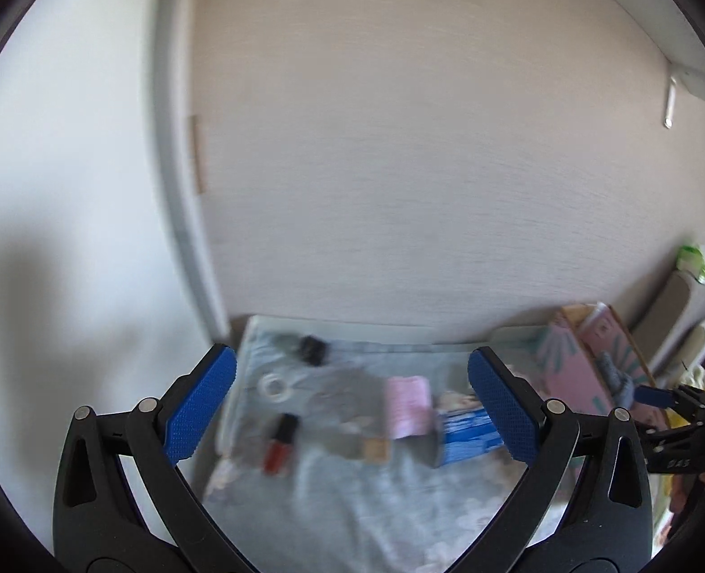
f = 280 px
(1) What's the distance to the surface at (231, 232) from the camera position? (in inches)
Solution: Somewhere near 11.7 in.
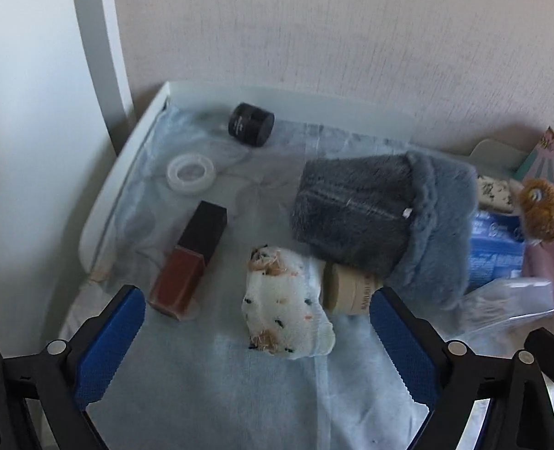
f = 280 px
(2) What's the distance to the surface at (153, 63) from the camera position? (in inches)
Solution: Somewhere near 9.1 in.
